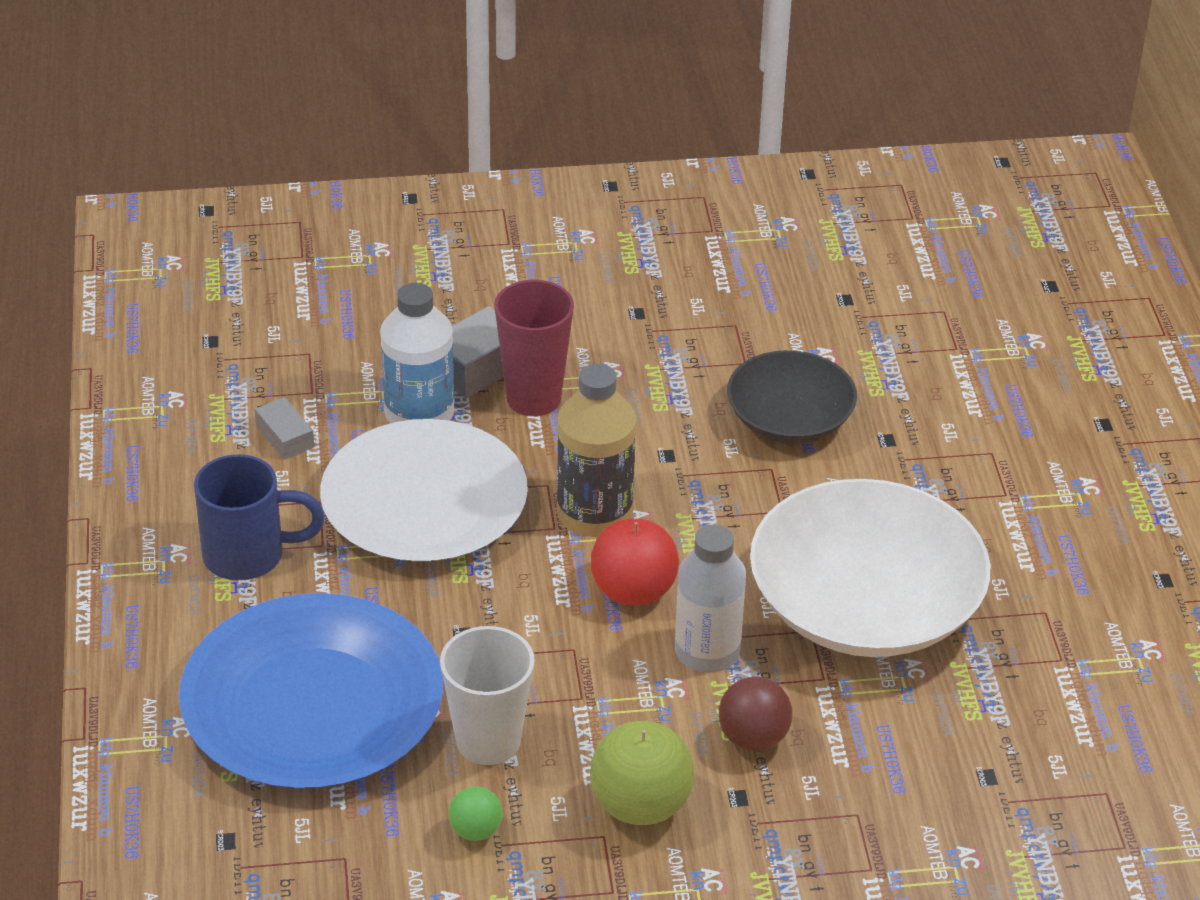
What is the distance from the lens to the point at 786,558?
2.252m

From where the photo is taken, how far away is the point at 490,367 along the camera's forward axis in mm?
2420

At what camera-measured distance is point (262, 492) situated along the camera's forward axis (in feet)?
7.425

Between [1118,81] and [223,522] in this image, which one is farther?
[1118,81]

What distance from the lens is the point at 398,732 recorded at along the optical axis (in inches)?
83.29

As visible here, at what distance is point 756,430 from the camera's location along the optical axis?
235.5 centimetres

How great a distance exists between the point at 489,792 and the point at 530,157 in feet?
6.178

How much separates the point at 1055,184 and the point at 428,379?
2.275 ft

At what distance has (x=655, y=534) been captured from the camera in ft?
7.245

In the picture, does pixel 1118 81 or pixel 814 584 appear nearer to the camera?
pixel 814 584

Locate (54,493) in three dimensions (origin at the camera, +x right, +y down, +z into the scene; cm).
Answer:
(-65.0, 5.2, 329.7)

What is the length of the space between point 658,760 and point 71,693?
0.475 metres

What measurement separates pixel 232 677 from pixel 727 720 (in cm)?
39.0

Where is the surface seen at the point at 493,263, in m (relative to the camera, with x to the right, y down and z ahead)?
(-0.099, -0.173, 2.561)

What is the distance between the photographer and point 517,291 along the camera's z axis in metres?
2.375

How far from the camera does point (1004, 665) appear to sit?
2.195 metres

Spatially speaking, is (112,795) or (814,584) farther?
(814,584)
